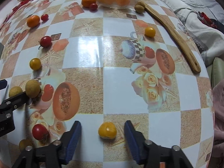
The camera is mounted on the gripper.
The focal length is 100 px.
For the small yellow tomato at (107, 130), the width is 2 cm.
